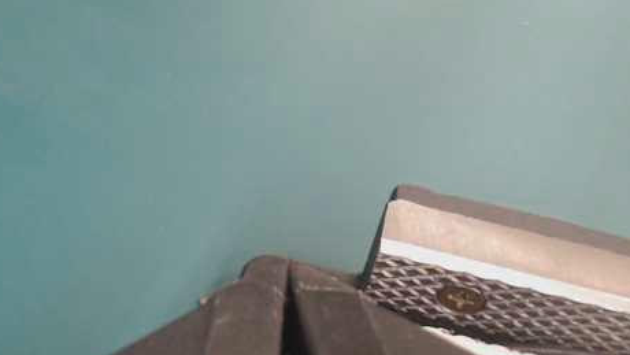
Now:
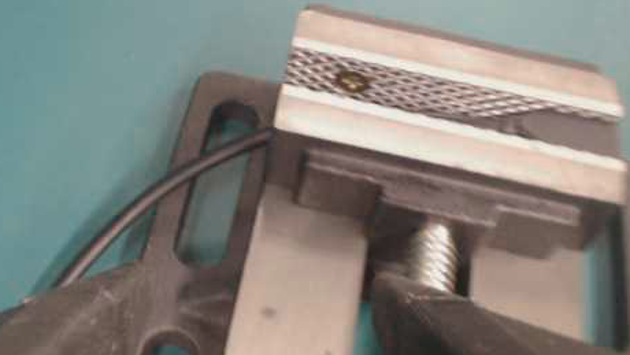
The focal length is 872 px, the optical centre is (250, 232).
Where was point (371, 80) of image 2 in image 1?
[488, 299]
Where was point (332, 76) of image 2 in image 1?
[432, 291]
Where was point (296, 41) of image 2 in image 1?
[386, 246]
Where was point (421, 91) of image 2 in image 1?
[558, 317]
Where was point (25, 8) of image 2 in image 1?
[32, 162]
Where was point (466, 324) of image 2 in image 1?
on the gripper
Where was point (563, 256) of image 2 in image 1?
out of view
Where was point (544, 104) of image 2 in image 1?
out of view
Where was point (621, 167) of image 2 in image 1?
out of view
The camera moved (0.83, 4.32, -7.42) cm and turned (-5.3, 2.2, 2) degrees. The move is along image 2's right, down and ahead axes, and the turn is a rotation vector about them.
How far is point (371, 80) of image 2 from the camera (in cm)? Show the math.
Same point in image 1: (488, 299)
Lens distortion: small
Corrected for the turn = (488, 299) rotated by (5.3, -2.2, -2) degrees = (453, 210)
Disparity in y = 210 - 80 = 130 px
Pixels from centre = 210 - 232 = -22 px
Depth = (focal length * move down - pixels from centre * move ahead) / disparity = (872 * 4.32 - (-22) * (-7.42)) / 130 = (3767.04 - 163.24) / 130 = 3603.8 / 130 = 27.7 cm
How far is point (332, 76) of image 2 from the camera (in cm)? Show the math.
Same point in image 1: (432, 291)
Lens distortion: small
Corrected for the turn = (432, 291) rotated by (5.3, -2.2, -2) degrees = (398, 204)
Disparity in y = 204 - 76 = 128 px
Pixels from centre = 204 - 232 = -28 px
Depth = (focal length * move down - pixels from centre * move ahead) / disparity = (872 * 4.32 - (-28) * (-7.42)) / 128 = (3767.04 - 207.76) / 128 = 3559.28 / 128 = 27.8 cm
